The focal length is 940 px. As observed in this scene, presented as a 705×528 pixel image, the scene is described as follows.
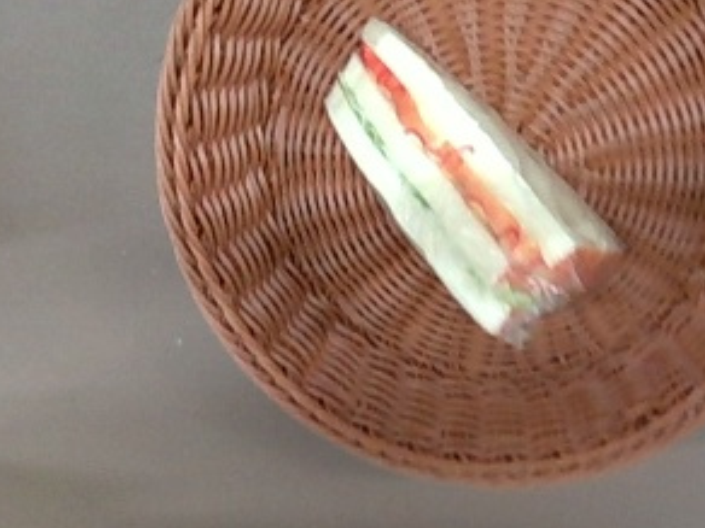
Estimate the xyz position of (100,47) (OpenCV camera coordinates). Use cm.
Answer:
(-11.5, -9.9, 47.1)

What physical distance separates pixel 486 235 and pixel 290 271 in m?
0.15

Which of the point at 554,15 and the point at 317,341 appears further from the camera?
the point at 317,341

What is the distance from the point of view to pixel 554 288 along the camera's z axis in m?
0.33

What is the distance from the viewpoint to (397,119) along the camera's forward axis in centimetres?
38.8

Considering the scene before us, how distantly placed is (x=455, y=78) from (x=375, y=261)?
9.4cm

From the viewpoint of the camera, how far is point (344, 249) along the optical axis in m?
0.46

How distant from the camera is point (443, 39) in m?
0.43

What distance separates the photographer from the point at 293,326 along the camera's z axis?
1.499ft

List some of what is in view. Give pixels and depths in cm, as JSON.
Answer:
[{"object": "sandwich", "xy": [462, 189], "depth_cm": 35.7}, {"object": "basket", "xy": [305, 360], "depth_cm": 45.1}]

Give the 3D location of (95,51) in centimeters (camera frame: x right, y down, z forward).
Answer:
(-11.7, -9.6, 47.2)

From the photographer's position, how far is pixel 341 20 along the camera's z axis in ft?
1.43

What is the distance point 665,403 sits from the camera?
41.7 cm

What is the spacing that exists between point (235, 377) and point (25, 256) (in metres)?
0.12

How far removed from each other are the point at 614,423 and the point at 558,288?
0.421 ft

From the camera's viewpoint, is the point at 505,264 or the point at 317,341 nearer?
the point at 505,264

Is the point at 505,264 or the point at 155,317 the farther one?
the point at 155,317

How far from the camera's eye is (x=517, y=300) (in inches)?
13.10
